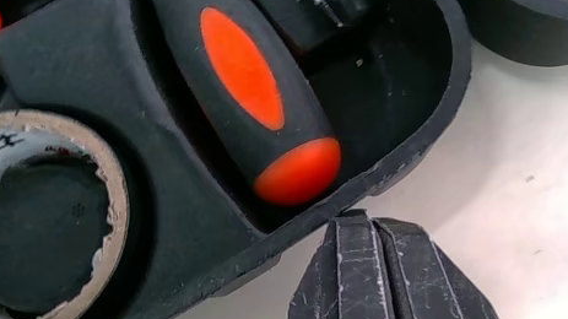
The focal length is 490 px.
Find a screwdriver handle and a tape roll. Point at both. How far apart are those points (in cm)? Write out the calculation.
Screwdriver handle: pixel (252, 91), depth ≈ 10.9 cm
Tape roll: pixel (1, 142), depth ≈ 11.6 cm
Gap across the image ≈ 6.3 cm
Depth gap = 11.6 − 10.9 = 0.7 cm
Distance = √(gap across the image² + depth gap²) = √(6.3² + 0.7²) = 6.3 cm
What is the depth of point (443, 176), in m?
0.131
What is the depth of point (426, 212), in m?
0.129
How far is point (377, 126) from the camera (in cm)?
13.2
